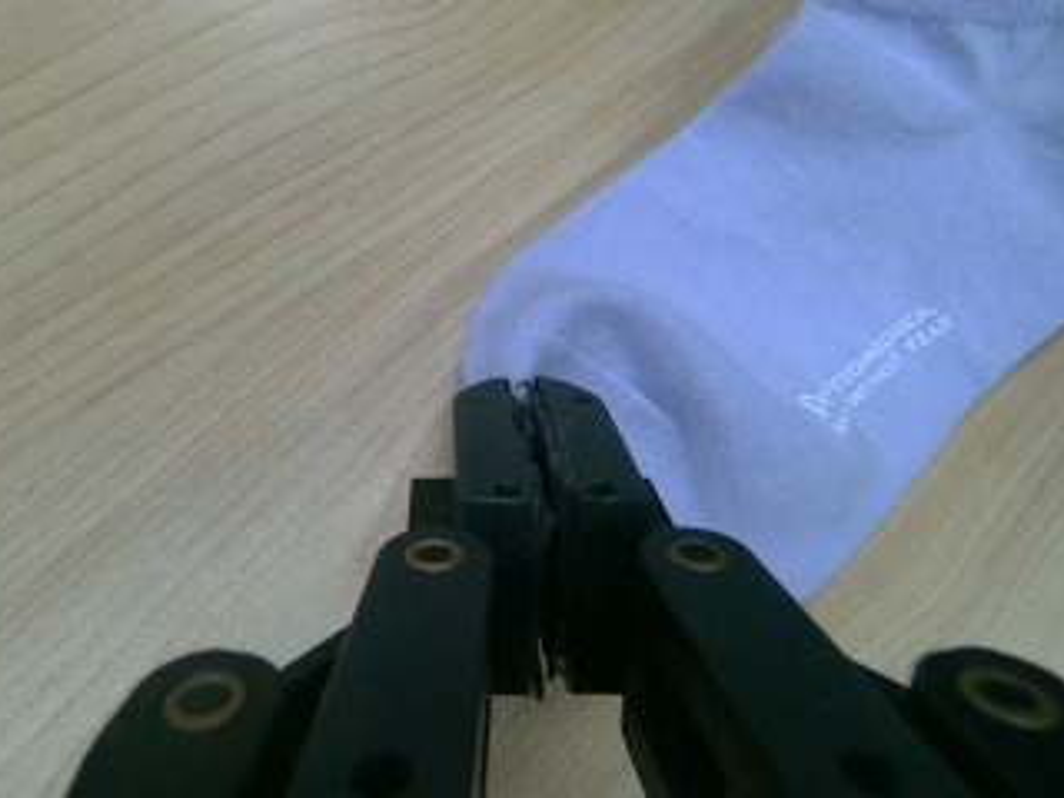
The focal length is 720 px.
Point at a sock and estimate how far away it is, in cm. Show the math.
Position in the image: (819, 270)
Edge pixels: (704, 113), (987, 389)
Apparent span = sqrt((987 - 704)**2 + (389 - 113)**2) = 395 px
Physical span ~ 8.5 cm
Depth = focal length * physical span / apparent span = 720 * 8.5 / 395 = 15.5 cm
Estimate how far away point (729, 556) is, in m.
0.072
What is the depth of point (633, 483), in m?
0.080
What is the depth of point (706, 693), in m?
0.058
